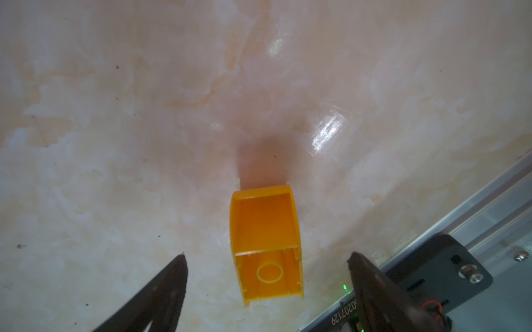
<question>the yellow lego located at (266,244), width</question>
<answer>About 0.031 m, judging by the image.</answer>
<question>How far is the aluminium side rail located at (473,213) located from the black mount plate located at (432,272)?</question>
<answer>The distance is about 0.052 m.</answer>
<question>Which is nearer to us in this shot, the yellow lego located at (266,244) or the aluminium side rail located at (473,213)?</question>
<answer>Should be the yellow lego.</answer>
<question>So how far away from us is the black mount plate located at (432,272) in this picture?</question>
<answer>The depth is 0.146 m.</answer>
